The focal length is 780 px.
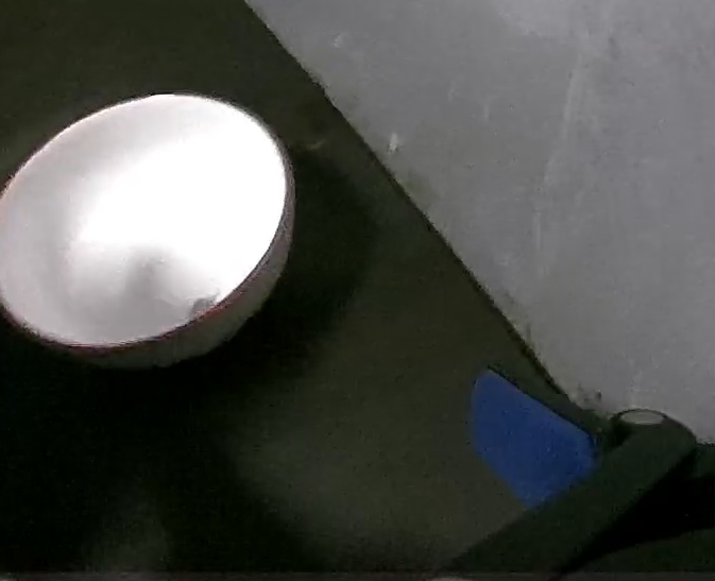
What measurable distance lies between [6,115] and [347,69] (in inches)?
5.82

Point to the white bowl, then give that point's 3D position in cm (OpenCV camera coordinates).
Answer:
(142, 227), at (-6.3, -1.8, 22.3)

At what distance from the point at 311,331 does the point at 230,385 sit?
27 mm

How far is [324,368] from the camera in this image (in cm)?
21.4

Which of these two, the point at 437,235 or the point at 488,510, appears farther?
the point at 437,235

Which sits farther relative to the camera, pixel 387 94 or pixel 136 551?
pixel 387 94

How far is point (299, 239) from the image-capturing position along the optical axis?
0.240 meters

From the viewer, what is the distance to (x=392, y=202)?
244 mm

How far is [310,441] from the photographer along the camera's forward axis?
20.3 cm

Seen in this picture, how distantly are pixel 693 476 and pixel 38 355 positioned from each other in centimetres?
19.5

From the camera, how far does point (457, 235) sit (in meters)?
0.228

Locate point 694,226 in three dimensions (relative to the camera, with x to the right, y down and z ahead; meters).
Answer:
(0.056, -0.009, 0.122)

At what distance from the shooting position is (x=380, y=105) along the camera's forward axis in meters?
0.235

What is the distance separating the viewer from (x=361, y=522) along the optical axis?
189mm

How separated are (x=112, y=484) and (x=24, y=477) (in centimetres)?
2.7

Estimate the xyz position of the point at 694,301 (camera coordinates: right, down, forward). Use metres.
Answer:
(0.061, 0.003, 0.132)

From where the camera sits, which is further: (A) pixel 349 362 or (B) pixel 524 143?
(A) pixel 349 362

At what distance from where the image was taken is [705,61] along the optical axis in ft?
0.325
